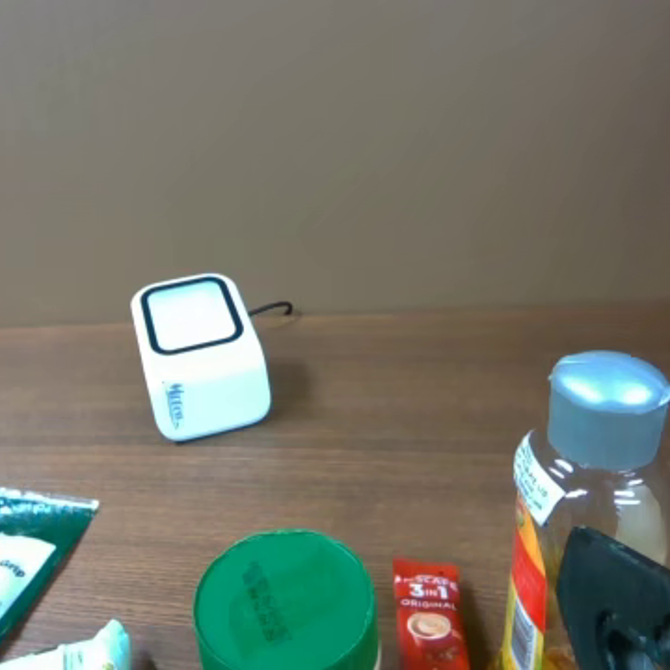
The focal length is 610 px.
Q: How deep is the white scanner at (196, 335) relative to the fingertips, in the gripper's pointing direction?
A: 34.3 centimeters.
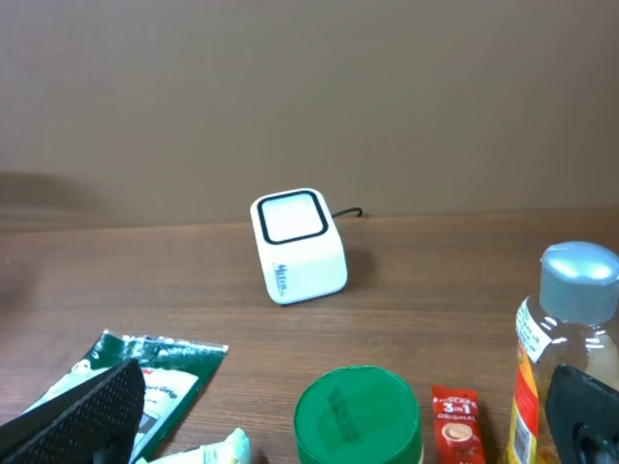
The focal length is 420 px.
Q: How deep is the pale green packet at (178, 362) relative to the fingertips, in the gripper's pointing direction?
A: 22.5 centimeters.
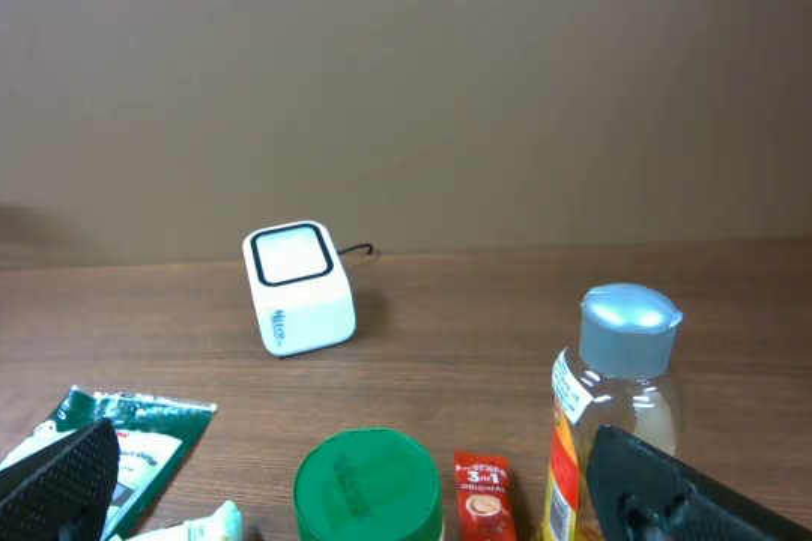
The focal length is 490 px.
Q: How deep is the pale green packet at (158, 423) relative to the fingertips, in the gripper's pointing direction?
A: 22.6 centimeters.
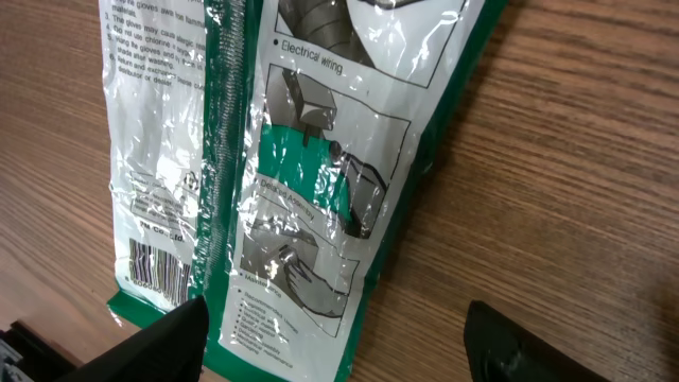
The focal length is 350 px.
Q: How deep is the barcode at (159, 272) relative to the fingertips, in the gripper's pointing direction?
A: 6.6 centimeters.
